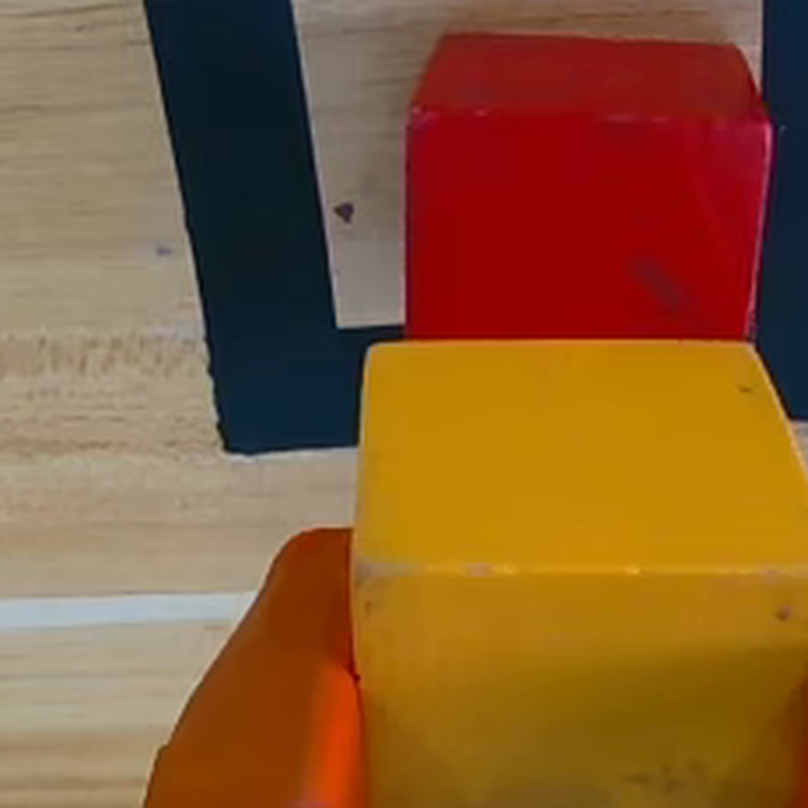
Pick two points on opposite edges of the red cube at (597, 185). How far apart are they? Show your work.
Actual span ≈ 4.0 cm
Edges: (407, 185), (771, 185)
Span in pixels = 771 - 407 = 364 px
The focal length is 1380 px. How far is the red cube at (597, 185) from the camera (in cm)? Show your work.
Distance from the camera = focal length * actual span / span in pixels = 1380 * 4.0 / 364 = 15.2 cm
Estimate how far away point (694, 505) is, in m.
0.12
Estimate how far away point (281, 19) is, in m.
0.18
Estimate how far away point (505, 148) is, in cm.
14.9
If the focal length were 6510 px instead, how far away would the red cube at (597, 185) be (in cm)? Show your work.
Distance from the camera = focal length * actual span / span in pixels = 6510 * 4.0 / 364 = 71.5 cm
